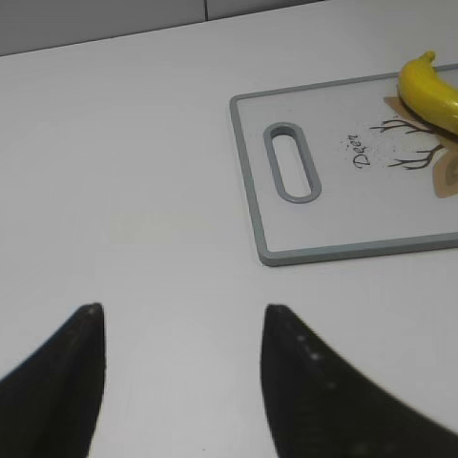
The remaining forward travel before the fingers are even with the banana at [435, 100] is 34.2cm.
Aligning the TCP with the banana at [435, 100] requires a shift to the right.
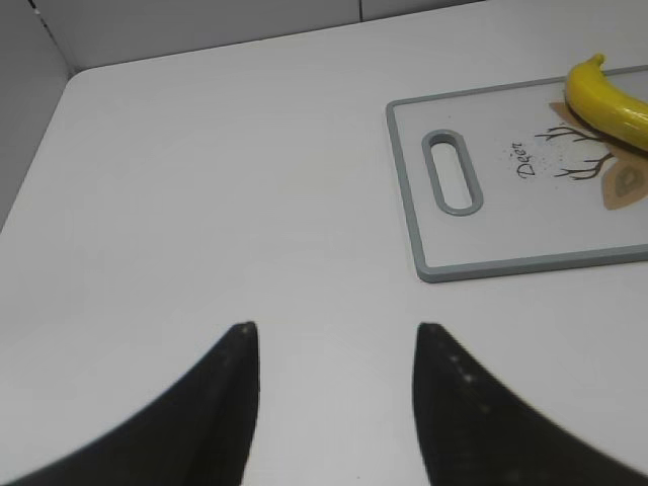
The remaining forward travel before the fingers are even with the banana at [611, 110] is 33.6cm.
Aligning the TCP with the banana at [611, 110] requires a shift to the right.
